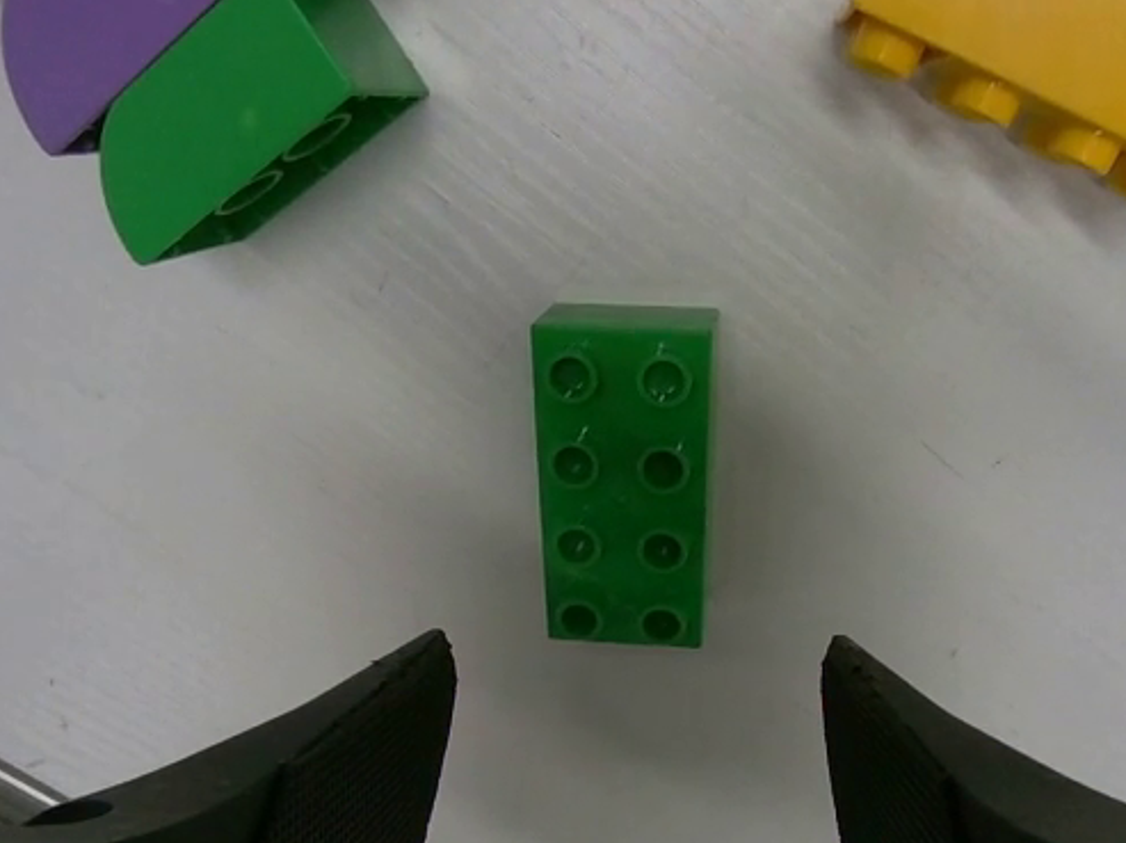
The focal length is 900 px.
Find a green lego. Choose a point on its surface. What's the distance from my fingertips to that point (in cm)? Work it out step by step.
Where the fingertips would meet: pixel (634, 656), depth: about 14.9 cm
Green lego: pixel (622, 373), depth: about 15.4 cm
Forward = object depth - fingertip depth = 15.4 - 14.9 = 0.5 cm
Right of the fingertips: about -0.2 cm
Down from the fingertips: about -4.8 cm
Total distance = sqrt(forward^2 + right^2 + down^2) = sqrt(0.5^2 + (-0.2)^2 + (-4.8)^2) = 4.8 cm
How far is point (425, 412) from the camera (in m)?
0.182
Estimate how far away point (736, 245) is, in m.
0.162
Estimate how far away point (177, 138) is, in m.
0.133
